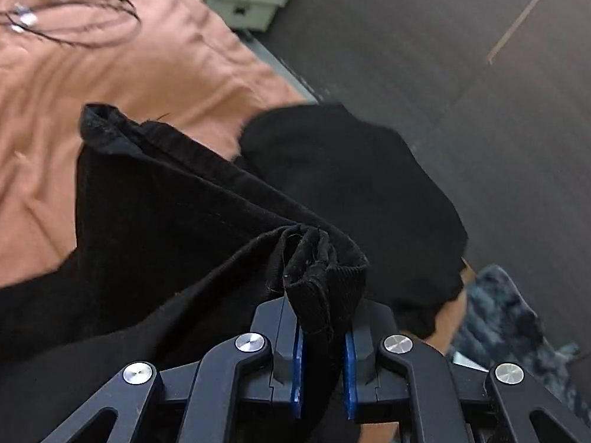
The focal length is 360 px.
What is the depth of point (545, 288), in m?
1.094
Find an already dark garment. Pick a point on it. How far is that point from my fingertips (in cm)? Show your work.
Where the fingertips would meet: at (318, 269), depth ≈ 13.1 cm
Already dark garment: at (353, 171), depth ≈ 43.4 cm
Ahead = object depth − fingertip depth = 43.4 − 13.1 = 30.3 cm
Right of the fingertips ≈ 4.2 cm
Down from the fingertips ≈ -3.9 cm
Total distance = √(ahead² + right² + down²) = √(30.3² + 4.2² + (-3.9)²) = 30.8 cm
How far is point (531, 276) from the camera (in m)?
1.120
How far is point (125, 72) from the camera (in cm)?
41.5
